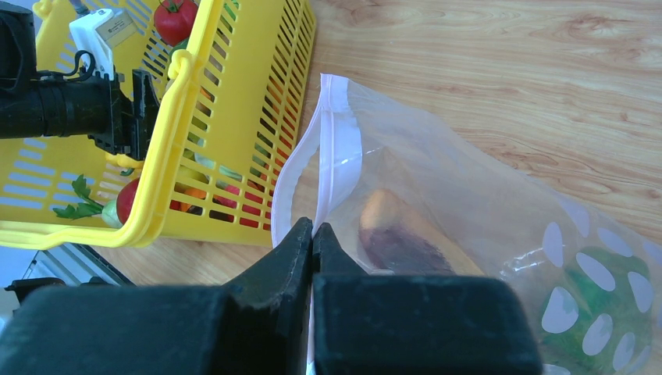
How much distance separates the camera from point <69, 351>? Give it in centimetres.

3.0

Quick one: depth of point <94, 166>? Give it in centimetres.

48.2

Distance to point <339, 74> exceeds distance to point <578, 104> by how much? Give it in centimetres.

14.8

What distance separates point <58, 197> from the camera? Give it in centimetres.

44.3

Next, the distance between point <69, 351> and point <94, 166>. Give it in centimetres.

55.3

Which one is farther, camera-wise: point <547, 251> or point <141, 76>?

point <141, 76>

